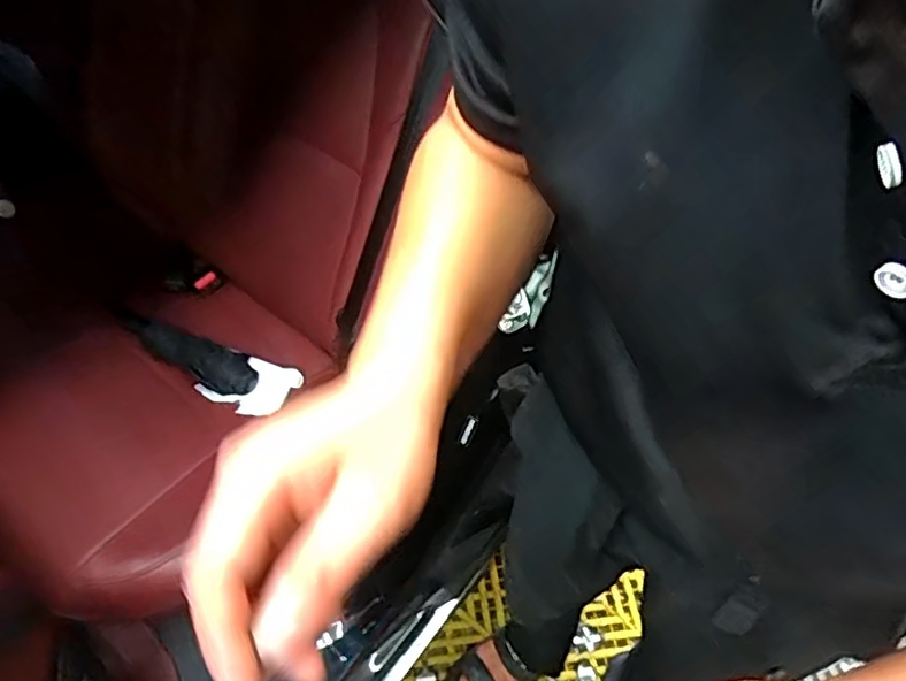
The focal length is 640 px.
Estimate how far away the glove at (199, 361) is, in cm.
104.3
